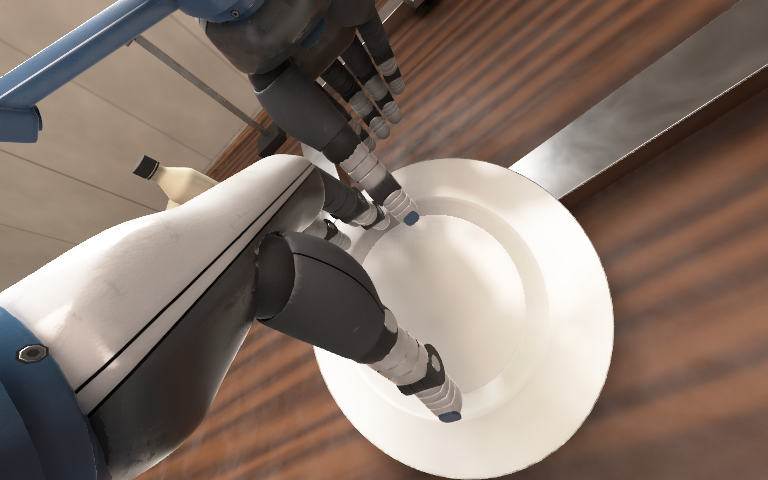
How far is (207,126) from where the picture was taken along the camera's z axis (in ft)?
2.677

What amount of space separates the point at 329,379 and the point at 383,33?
1.122 ft

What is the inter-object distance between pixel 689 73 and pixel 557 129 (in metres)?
0.096

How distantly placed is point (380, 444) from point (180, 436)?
0.771ft

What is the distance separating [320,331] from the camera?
11.1 cm

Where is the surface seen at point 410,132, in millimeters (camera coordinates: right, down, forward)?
(41, -166, 432)

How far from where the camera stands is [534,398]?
0.208m

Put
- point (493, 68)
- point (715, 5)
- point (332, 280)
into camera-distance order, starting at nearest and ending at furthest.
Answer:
point (332, 280), point (715, 5), point (493, 68)

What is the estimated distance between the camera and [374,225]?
263mm

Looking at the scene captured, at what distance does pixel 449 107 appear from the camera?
1.321ft

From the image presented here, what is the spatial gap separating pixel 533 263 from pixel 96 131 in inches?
42.10

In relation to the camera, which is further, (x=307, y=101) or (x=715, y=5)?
(x=715, y=5)

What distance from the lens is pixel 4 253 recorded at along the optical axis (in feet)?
2.983

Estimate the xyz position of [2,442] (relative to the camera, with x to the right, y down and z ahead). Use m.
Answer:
(-0.059, 0.031, 0.043)

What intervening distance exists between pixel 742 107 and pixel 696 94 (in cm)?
4.2

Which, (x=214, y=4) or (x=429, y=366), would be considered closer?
(x=214, y=4)

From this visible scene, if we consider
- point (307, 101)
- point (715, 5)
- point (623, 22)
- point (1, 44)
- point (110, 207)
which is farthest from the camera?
point (110, 207)

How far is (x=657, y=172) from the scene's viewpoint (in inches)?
9.09

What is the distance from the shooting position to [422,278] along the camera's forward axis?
10.98 inches

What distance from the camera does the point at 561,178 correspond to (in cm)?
24.4

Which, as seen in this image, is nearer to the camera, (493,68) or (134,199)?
(493,68)

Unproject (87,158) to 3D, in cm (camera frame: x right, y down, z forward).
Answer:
(-82.9, -22.8, 78.3)

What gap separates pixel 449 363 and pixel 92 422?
240 millimetres
